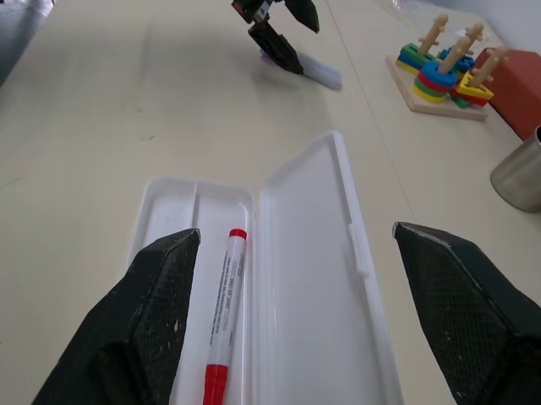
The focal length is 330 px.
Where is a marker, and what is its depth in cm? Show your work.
Pixel: (224, 322)
Edge pixels: (213, 315), (235, 318)
Apparent span = sqrt((235 - 213)^2 + (318 - 315)^2) = 22 px
Actual span ≈ 1.4 cm
Distance from the camera = focal length * actual span / apparent span = 330 * 1.4 / 22 = 21.0 cm
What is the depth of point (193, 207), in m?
0.265
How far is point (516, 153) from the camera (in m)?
0.386
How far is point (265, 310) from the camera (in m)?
0.230
